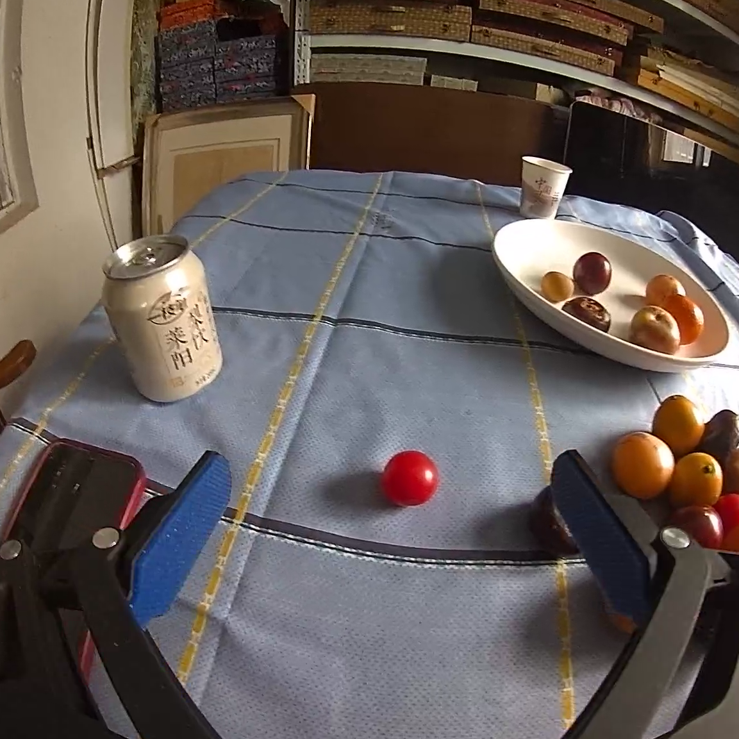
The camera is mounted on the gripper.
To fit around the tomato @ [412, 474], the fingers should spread 2.7 centimeters.
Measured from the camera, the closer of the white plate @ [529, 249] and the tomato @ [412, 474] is the tomato.
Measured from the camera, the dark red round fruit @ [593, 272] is 33.0 centimeters away.
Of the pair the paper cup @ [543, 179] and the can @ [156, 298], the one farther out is the paper cup.
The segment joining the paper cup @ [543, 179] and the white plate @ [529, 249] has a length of 16.5 centimeters.
